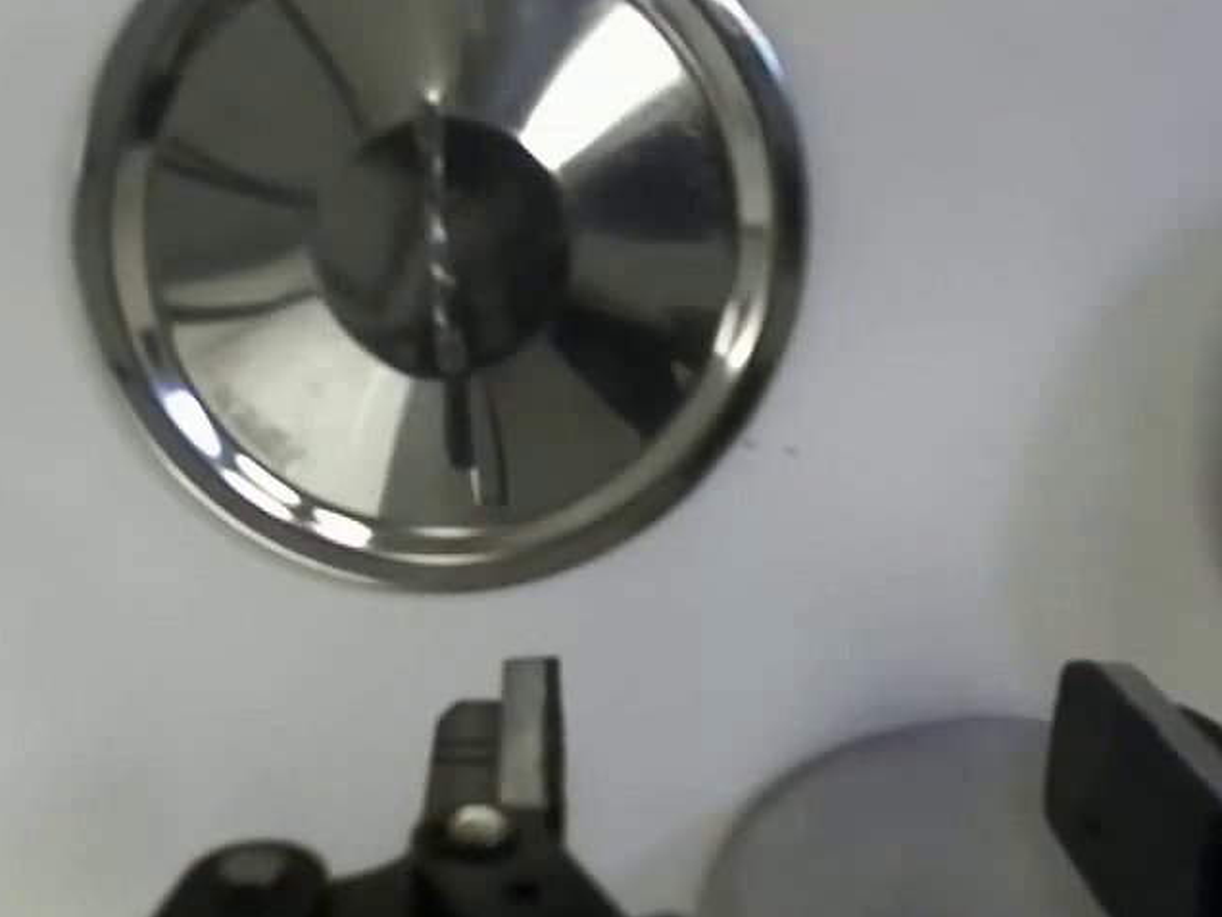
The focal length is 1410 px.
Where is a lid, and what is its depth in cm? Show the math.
Position in the image: (440, 185)
Edges: (77, 239), (800, 239)
Size in pixels = 800 − 77 = 723 px
Physical size ≈ 10.0 cm
Distance = focal length × physical size / size in pixels = 1410 × 10.0 / 723 = 19.5 cm
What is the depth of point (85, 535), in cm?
20.8
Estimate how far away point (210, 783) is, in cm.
22.3
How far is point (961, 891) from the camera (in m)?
0.184
